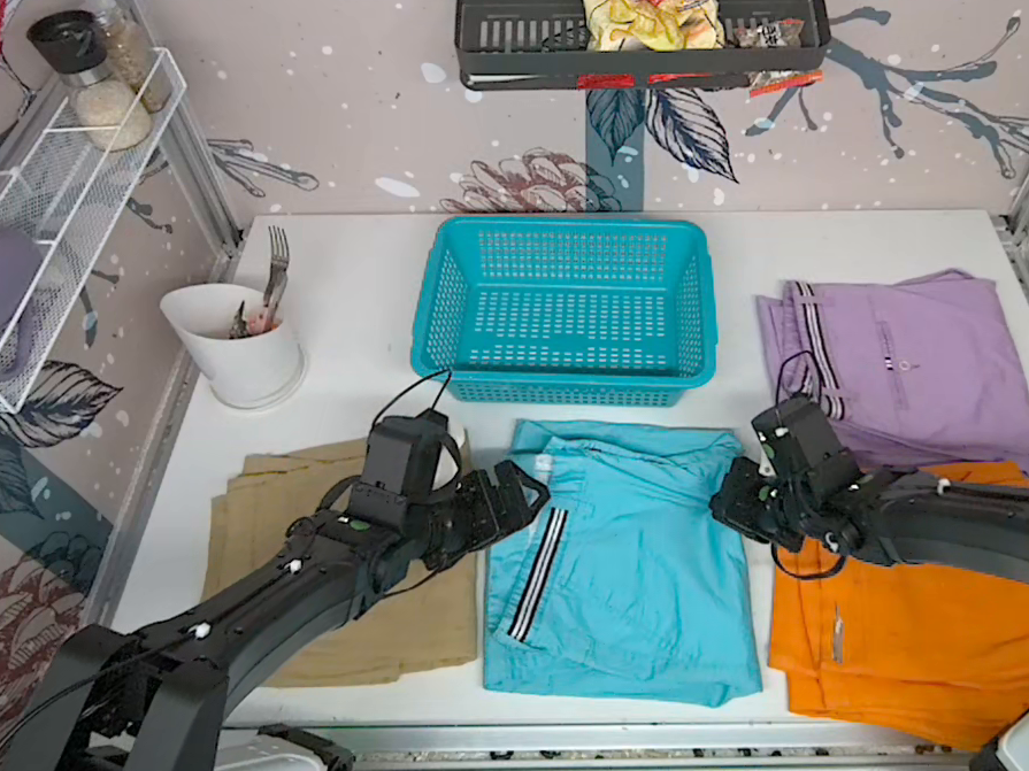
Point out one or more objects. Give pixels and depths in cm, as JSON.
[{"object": "glass spice jar on shelf", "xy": [138, 68], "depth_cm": 87.9}, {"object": "white utensil holder cup", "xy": [202, 317], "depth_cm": 101.7}, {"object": "metal utensils in cup", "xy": [265, 317], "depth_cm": 102.0}]
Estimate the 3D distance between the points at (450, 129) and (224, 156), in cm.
32.6
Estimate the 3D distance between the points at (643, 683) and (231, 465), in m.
0.533
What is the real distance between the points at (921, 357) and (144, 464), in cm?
99.0
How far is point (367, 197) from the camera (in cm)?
125.2
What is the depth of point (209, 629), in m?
0.492
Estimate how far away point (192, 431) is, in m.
1.044
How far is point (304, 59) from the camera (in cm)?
107.9
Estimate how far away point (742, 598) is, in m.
0.849
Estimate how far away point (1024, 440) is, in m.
0.986
